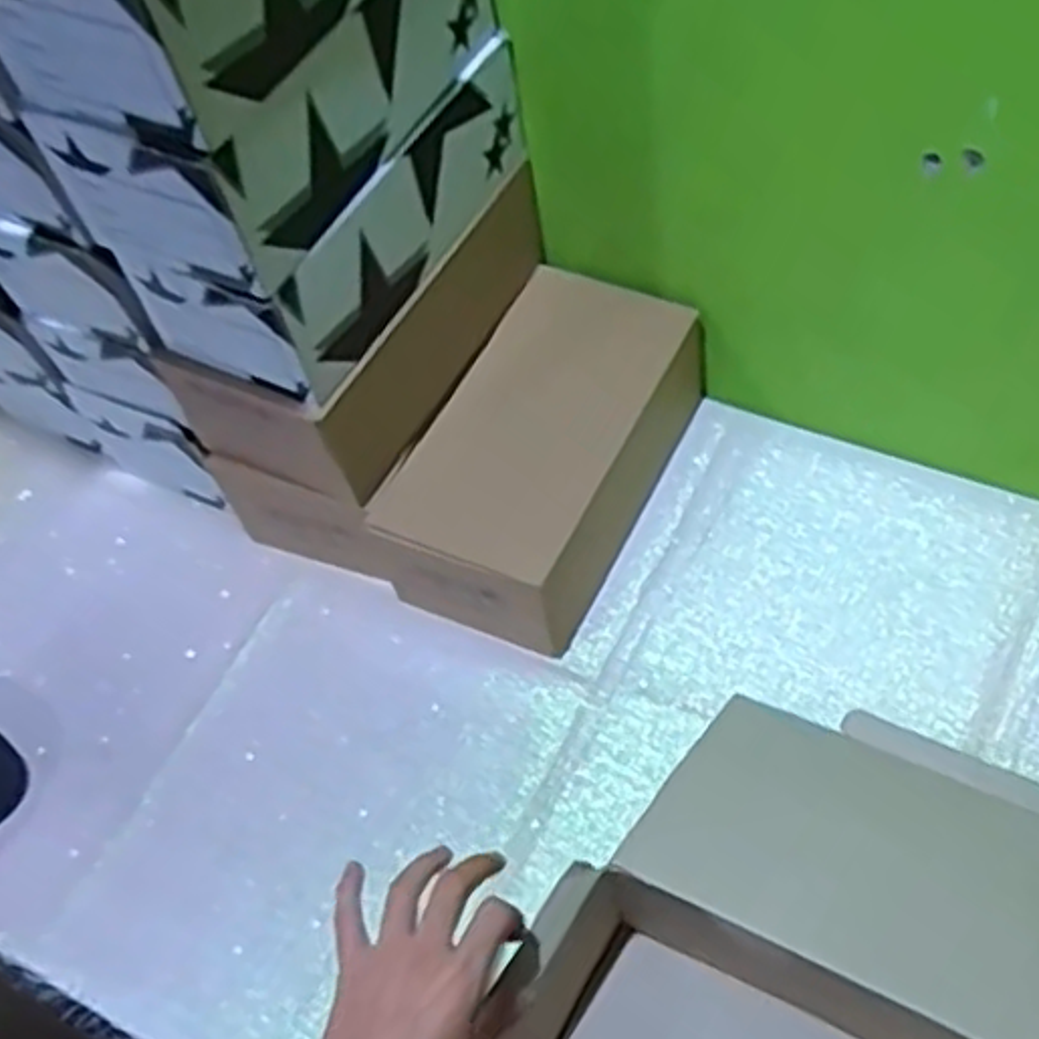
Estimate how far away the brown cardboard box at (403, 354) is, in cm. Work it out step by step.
Endpoints: (195, 435), (543, 254)
Actual size ≈ 28.4 cm
Size in pixels = √((543 - 195)² + (435 - 254)²) = 392 px
Focal length ≈ 1120 px
Depth = focal length × actual size / size in pixels = 1120 × 28.4 / 392 = 81.1 cm
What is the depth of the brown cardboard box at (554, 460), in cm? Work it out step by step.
Endpoints: (624, 288), (447, 617)
Actual size ≈ 28.1 cm
Size in pixels = √((624 - 447)² + (617 - 288)²) = 374 px
Depth = focal length × actual size / size in pixels = 1120 × 28.1 / 374 = 84.1 cm
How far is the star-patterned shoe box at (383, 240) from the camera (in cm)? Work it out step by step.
Endpoints: (519, 117), (287, 395)
Actual size ≈ 23.6 cm
Size in pixels = √((519 - 287)² + (395 - 117)²) = 362 px
Depth = focal length × actual size / size in pixels = 1120 × 23.6 / 362 = 73.0 cm
